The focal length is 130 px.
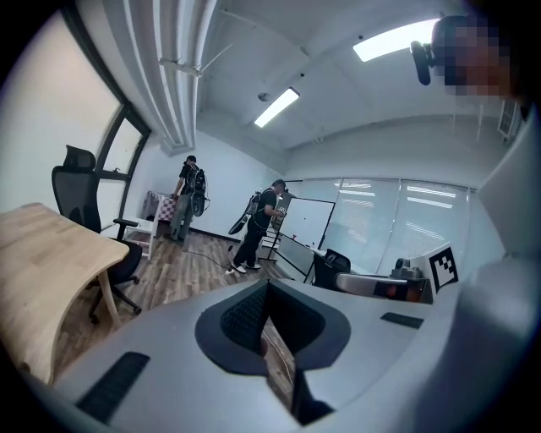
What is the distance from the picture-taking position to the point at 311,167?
307.9 cm

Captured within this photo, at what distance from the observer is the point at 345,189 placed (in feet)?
7.163

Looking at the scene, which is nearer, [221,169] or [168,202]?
[168,202]

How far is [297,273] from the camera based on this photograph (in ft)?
8.312

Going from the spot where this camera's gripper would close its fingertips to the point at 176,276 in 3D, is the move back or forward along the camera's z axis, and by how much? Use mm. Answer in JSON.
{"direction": "forward", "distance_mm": 1223}

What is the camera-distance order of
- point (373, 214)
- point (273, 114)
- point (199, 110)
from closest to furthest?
point (373, 214), point (273, 114), point (199, 110)

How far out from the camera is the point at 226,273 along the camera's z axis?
1.881 metres

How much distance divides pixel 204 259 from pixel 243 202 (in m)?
1.904

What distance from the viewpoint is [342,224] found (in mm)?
2067

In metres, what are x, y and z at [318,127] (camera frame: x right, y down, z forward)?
(1.202, -2.111, 2.518)

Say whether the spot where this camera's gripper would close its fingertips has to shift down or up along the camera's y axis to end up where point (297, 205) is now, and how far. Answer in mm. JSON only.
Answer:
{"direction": "up", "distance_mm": 319}

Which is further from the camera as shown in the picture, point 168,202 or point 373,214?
point 168,202

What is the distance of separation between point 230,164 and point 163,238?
233.7 centimetres

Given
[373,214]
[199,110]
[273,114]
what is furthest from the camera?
[199,110]

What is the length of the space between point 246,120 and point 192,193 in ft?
8.073

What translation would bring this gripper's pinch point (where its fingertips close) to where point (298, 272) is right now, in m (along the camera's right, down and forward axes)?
(0.658, 1.108, 2.398)

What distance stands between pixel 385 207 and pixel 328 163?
1.605 m

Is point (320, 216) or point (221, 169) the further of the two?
point (221, 169)

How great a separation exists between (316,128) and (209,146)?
2673 mm

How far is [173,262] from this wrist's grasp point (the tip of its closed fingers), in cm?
206.4

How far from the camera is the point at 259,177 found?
357.7cm

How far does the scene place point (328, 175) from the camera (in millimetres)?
2582

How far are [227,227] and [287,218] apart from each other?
5.484 ft

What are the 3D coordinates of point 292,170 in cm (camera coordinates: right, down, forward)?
(76.7, -143.3, 373.4)

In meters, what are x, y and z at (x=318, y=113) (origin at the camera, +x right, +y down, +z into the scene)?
(1.064, -2.149, 2.121)

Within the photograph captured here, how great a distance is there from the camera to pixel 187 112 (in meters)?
1.197

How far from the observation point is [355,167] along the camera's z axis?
206.6cm
